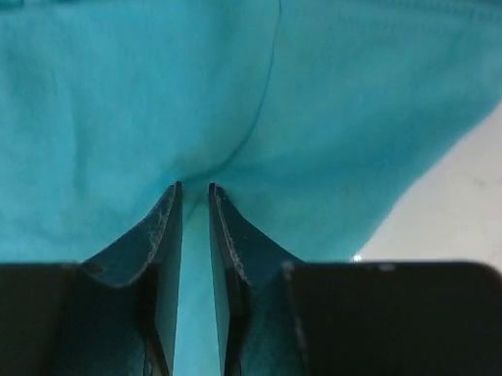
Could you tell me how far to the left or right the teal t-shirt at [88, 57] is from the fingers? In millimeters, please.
Left by 39 millimetres.
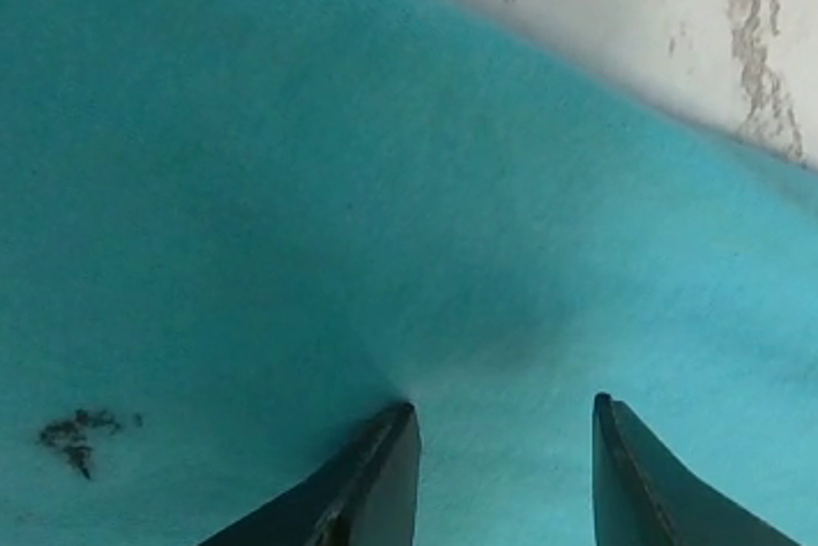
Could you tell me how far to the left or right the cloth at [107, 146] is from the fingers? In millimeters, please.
Left by 46 millimetres.
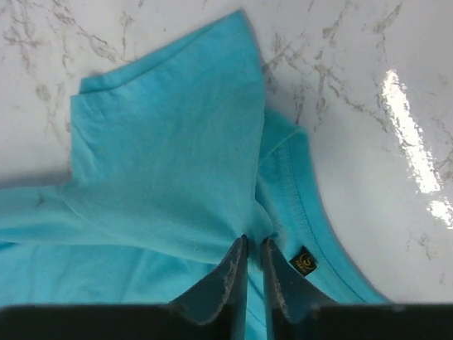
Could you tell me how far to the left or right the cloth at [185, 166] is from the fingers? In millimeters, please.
Left by 45 millimetres.
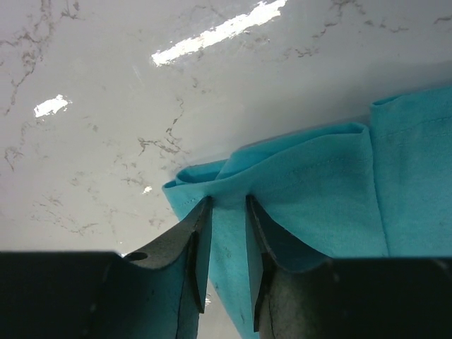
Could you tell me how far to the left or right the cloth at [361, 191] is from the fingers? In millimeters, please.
Right by 64 millimetres.
